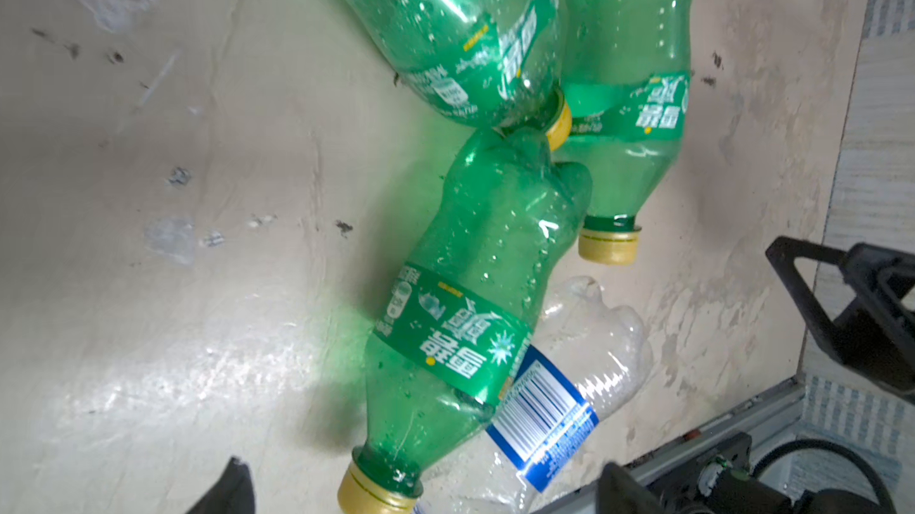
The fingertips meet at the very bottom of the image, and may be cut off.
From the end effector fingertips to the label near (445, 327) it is 65 mm.
